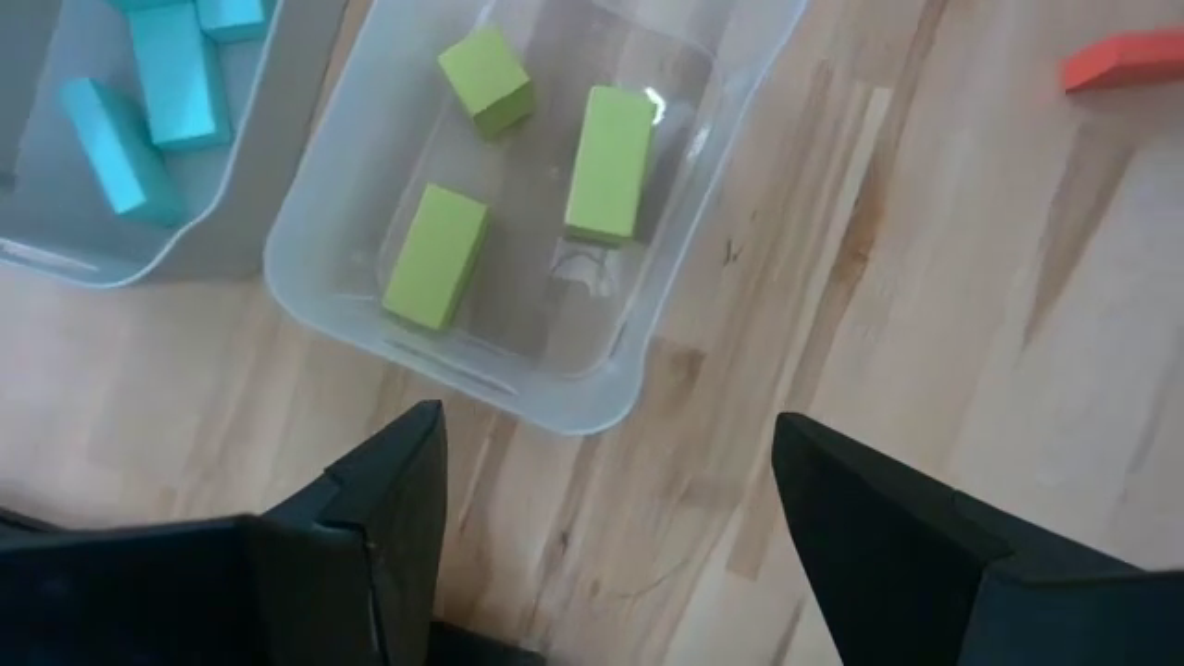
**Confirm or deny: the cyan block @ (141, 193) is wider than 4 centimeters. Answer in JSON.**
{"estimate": false}

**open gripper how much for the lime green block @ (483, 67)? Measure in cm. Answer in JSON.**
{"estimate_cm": 2.9}

